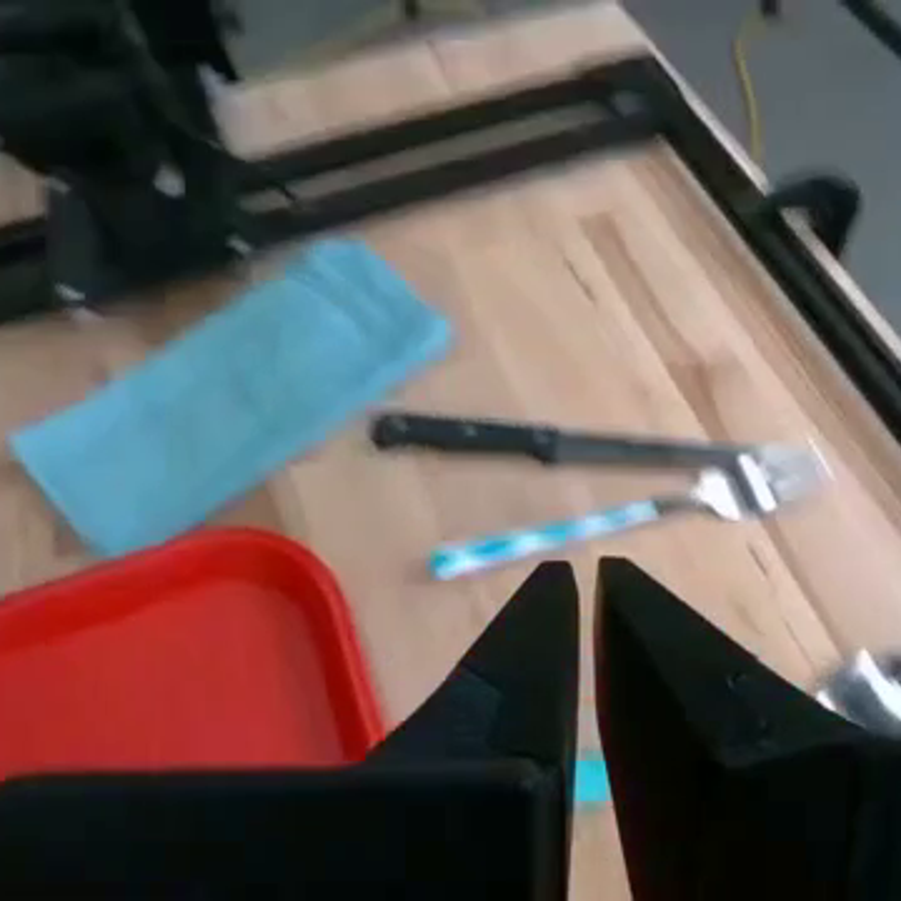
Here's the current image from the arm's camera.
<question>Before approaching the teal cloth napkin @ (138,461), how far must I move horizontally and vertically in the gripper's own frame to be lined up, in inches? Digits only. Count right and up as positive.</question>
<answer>-8.3, -4.2</answer>
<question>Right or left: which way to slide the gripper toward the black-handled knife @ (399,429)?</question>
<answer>left</answer>
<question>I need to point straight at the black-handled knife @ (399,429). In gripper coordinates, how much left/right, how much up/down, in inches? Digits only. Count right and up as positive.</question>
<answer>-2.7, -3.6</answer>
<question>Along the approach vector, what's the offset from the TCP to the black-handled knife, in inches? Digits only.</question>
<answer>13.0</answer>
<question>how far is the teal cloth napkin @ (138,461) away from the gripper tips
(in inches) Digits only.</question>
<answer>15.7</answer>
